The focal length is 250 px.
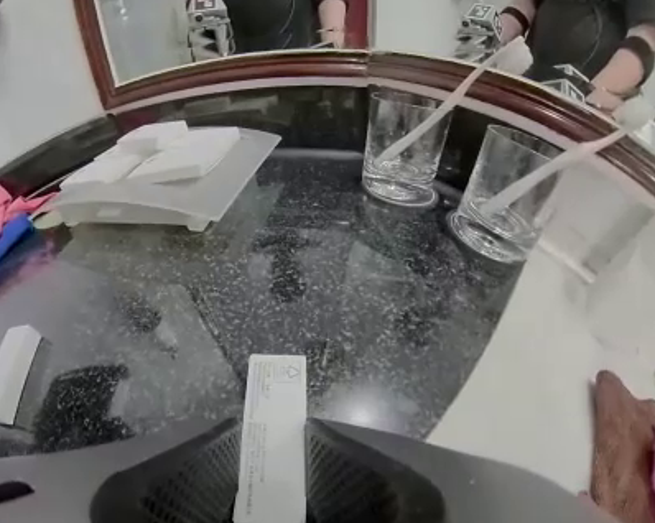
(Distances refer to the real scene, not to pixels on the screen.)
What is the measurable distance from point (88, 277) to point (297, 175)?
9.67 inches

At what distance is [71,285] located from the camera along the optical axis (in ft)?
0.469

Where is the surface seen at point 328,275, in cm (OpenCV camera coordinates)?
(0.1, 1.0, 17.3)

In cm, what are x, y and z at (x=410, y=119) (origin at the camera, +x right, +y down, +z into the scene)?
(8.1, -13.4, 22.3)

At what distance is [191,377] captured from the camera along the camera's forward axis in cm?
10.9

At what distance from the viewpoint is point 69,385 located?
88 millimetres

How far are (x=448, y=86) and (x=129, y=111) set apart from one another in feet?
1.384

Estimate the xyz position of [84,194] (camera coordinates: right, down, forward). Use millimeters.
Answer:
(-247, -80, 183)

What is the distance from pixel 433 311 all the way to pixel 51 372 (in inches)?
10.12

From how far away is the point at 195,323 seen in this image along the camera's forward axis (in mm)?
134

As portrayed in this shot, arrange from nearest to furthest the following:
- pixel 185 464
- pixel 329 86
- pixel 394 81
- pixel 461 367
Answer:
1. pixel 185 464
2. pixel 461 367
3. pixel 394 81
4. pixel 329 86

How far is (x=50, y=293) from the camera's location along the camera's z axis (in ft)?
0.436

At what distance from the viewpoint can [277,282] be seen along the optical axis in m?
0.165

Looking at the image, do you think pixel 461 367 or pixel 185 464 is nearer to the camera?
pixel 185 464

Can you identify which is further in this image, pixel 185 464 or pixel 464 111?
pixel 464 111

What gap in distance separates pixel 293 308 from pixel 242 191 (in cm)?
16.6

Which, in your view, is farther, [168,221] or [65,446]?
[168,221]

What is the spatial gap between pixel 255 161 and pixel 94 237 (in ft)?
0.619

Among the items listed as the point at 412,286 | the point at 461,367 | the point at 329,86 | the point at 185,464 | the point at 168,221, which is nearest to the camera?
the point at 185,464

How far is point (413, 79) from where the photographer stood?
0.789ft

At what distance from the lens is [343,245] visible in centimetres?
19.8

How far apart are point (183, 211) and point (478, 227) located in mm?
236

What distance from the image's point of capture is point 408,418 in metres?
0.108
